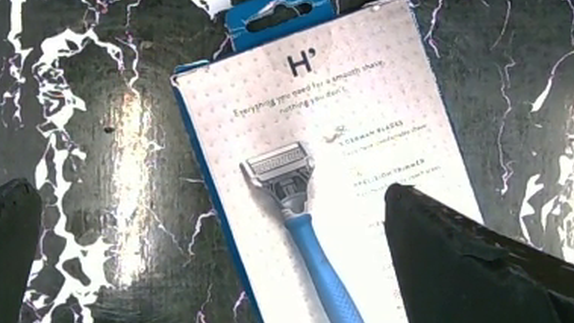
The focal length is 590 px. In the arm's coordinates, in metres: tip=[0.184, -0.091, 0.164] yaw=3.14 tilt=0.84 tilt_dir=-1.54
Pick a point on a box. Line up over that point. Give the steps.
Box: at (323, 100)
Where the gripper would land: (228, 157)
Gap right in the picture: about 0.042 m
Gap up in the picture: about 0.027 m
Picture right, in the arm's axes = (cos(yaw), sin(yaw)) = (cos(3.14), sin(3.14)) = (-1.000, 0.002)
Picture up, in the arm's axes = (-sin(yaw), cos(yaw)) = (-0.002, -1.000)
Move = gap right * picture right + gap up * picture up = 0.042 * (-1.000, 0.002) + 0.027 * (-0.002, -1.000) = (-0.042, -0.027) m
Target = tip + move = (0.184, -0.091) + (-0.042, -0.027) = (0.142, -0.118) m
Distance to move = sqrt((-0.042)^2 + (-0.027)^2) = 0.050 m
Lined up before the move (within 0.02 m)? 0.050 >= 0.02, so no
